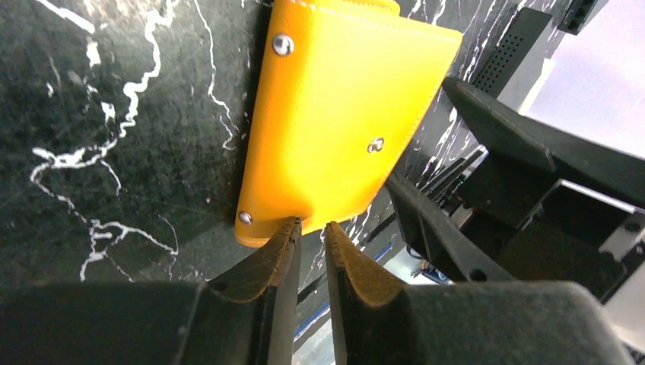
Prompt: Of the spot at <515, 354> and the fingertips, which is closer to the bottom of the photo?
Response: The spot at <515, 354>

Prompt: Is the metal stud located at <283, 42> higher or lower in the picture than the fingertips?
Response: Higher

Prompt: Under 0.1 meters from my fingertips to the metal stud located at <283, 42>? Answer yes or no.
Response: Yes

